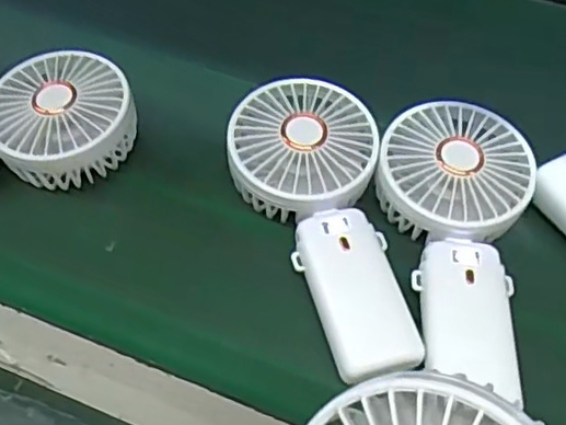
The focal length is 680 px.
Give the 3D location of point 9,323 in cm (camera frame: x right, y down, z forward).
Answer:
(-14.8, 6.0, 36.2)

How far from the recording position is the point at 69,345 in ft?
1.16

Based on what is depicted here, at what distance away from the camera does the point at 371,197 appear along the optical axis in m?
0.41

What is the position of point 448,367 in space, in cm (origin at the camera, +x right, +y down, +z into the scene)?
(8.3, 7.8, 34.5)

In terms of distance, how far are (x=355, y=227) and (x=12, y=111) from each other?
0.716 ft

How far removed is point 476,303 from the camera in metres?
0.35

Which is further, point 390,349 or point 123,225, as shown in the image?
point 123,225

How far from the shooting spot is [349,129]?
40.6cm

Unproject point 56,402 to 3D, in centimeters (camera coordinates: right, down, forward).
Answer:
(-11.2, 9.4, 33.1)

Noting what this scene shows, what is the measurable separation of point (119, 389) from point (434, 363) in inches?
6.32

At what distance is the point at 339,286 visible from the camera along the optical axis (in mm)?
356

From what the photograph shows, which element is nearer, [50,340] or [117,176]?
[50,340]

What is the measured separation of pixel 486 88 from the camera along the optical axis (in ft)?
2.00

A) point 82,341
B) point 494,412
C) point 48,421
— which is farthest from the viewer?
point 82,341

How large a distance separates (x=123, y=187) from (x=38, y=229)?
0.06m

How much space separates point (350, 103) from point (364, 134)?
2.4cm

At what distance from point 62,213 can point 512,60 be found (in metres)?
0.40

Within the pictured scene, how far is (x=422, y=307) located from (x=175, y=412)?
0.14 m

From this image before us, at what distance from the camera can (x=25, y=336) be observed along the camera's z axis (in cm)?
35.7

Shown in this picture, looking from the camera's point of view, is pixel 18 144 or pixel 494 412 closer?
pixel 494 412

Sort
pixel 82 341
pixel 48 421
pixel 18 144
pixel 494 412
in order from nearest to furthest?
pixel 494 412 → pixel 48 421 → pixel 82 341 → pixel 18 144

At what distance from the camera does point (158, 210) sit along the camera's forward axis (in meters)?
0.41

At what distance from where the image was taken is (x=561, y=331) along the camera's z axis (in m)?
0.37
